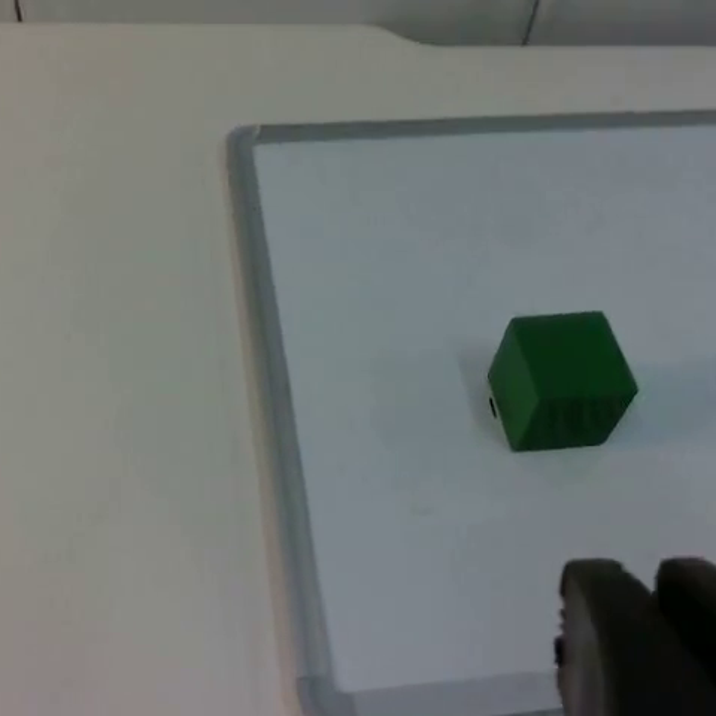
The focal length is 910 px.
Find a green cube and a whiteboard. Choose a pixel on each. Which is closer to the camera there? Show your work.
Green cube: at (563, 384), depth ≈ 42.9 cm
Whiteboard: at (403, 239), depth ≈ 56.1 cm
Comparison: 42.9 < 56.1
Closer to the camera: green cube
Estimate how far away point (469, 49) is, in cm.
69.8
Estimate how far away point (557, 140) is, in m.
0.627
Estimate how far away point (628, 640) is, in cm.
9.5
